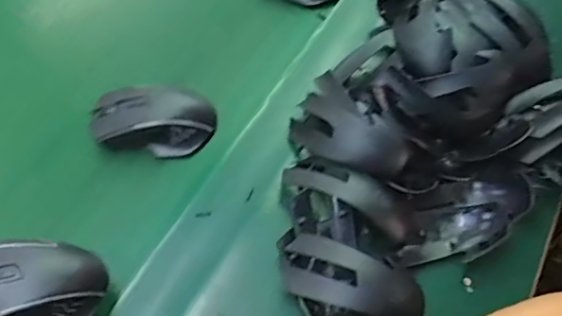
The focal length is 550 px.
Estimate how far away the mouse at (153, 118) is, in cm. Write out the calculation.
Edge pixels: (90, 122), (217, 122)
True size: about 12.3 cm
Size in the image = 217 - 90 = 127 px
Depth = focal length * true size / size in the image = 550 * 12.3 / 127 = 53.3 cm
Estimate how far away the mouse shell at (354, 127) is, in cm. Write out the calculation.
Edge pixels: (307, 96), (397, 175)
True size: about 11.2 cm
Size in the image = sqrt((397 - 307)^2 + (175 - 96)^2) = 120 px
Depth = focal length * true size / size in the image = 550 * 11.2 / 120 = 51.3 cm
